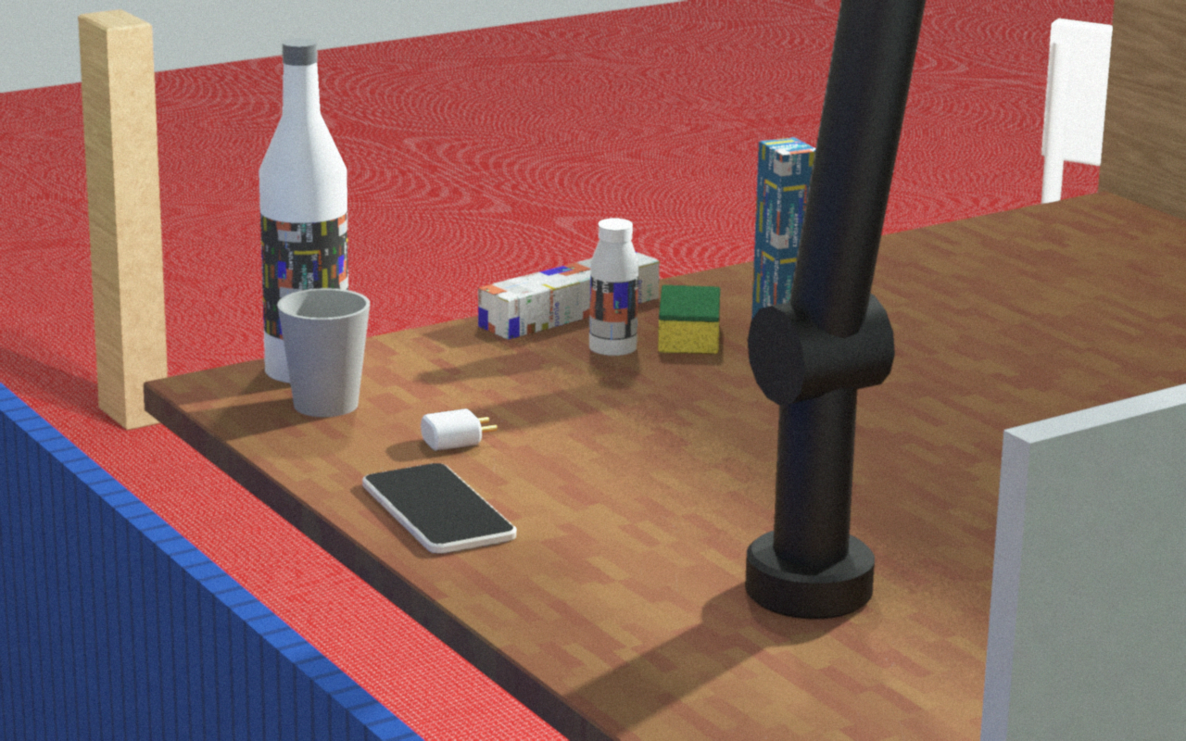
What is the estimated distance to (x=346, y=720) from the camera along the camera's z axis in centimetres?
150.5

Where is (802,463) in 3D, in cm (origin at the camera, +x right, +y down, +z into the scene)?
(15.1, 6.7, 192.3)

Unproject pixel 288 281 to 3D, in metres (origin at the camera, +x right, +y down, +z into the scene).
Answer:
(-0.267, -0.078, 2.338)

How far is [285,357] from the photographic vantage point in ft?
7.763

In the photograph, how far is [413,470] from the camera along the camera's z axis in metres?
2.173

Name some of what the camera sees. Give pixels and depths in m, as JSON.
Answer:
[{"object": "plug", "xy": [453, 429], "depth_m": 2.225}, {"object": "cup", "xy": [324, 348], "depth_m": 2.268}]

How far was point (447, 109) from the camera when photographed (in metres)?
6.681

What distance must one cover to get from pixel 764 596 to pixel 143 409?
287.8 cm

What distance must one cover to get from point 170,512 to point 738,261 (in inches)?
65.32

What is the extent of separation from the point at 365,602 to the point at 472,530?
2.020 metres

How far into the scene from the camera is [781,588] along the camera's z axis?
1.941 m

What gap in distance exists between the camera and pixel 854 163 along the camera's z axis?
181.3 centimetres

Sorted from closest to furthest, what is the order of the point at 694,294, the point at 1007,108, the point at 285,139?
the point at 285,139 → the point at 694,294 → the point at 1007,108

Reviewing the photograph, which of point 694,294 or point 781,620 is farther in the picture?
point 694,294

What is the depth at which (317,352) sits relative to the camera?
7.445 ft

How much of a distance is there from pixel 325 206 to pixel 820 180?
0.623 m

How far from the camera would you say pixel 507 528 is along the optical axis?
206.8cm

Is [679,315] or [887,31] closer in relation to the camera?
[887,31]
